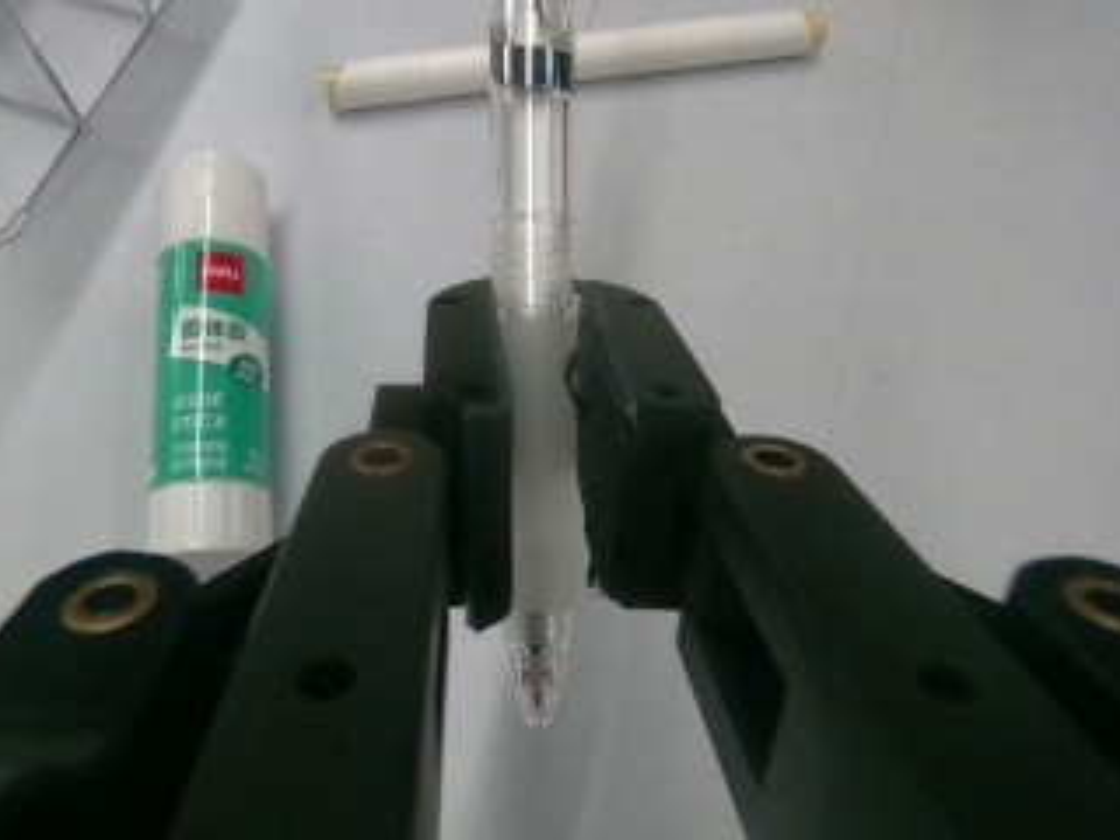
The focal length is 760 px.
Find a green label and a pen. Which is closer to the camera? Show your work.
Green label: pixel (211, 393), depth ≈ 16.0 cm
Pen: pixel (733, 40), depth ≈ 21.7 cm
Compare the depths: 16.0 < 21.7
Closer to the camera: green label
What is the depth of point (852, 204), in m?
0.21
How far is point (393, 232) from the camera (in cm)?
20.3
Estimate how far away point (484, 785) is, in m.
0.16
